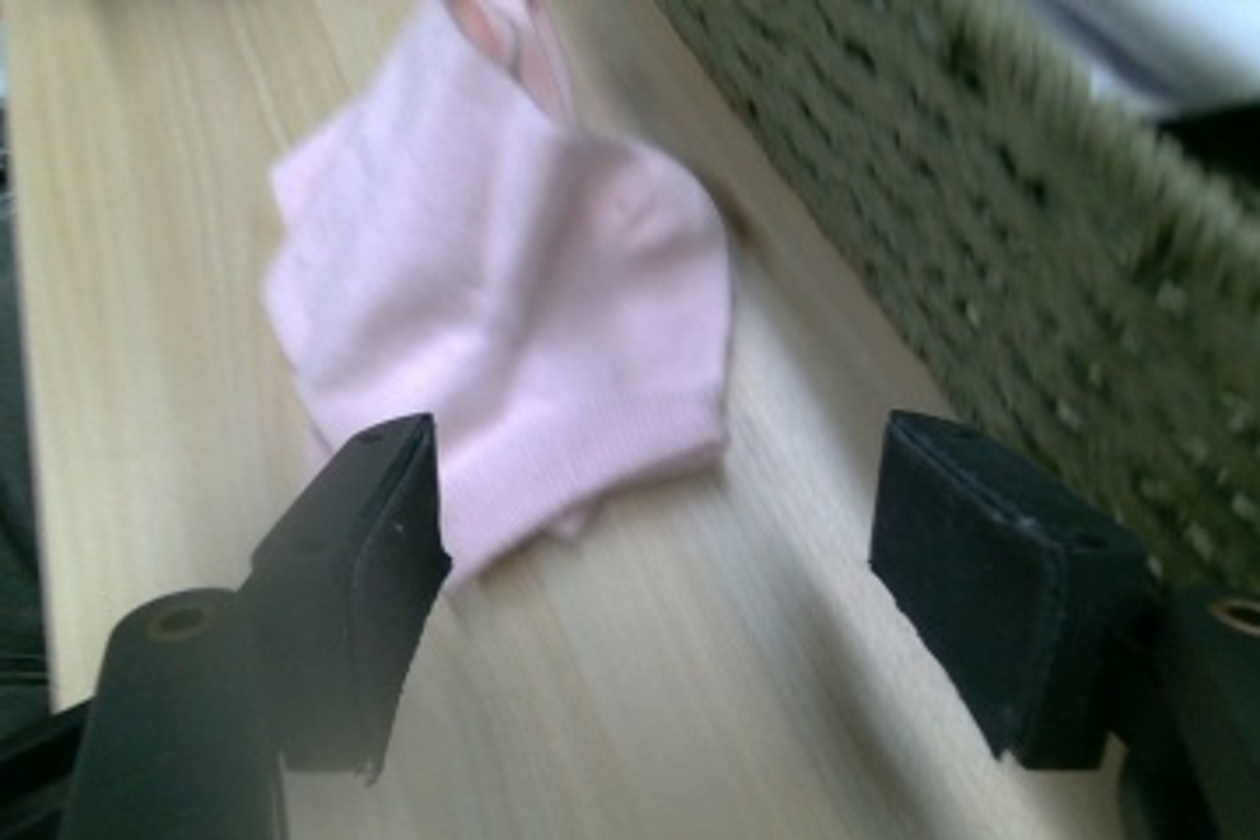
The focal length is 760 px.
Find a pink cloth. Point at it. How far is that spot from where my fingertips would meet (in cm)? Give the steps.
Where the fingertips would meet: pixel (650, 463), depth ≈ 11.2 cm
Pink cloth: pixel (526, 316), depth ≈ 15.3 cm
Forward = object depth − fingertip depth = 15.3 − 11.2 = 4.1 cm
Right of the fingertips ≈ -2.2 cm
Down from the fingertips ≈ -2.7 cm
Distance = √(forward² + right² + down²) = √(4.1² + (-2.2)² + (-2.7)²) = 5.4 cm
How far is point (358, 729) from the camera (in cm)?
7.1
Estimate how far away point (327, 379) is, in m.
0.16
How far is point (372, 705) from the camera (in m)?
0.07
